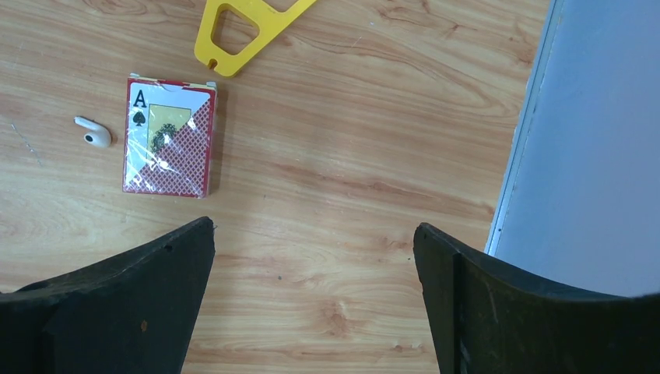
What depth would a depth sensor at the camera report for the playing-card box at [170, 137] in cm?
From the viewpoint of this photo, the playing-card box at [170, 137] is 26.9 centimetres away.
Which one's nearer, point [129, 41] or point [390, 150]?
Out of point [129, 41] and point [390, 150], closest to the camera is point [129, 41].
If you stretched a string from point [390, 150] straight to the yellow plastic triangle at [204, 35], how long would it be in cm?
Straight-line distance, point [390, 150] to the yellow plastic triangle at [204, 35]: 19.6 centimetres.
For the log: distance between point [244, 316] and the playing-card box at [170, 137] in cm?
The segment joining point [244, 316] and the playing-card box at [170, 137] has a length of 18.2 centimetres.
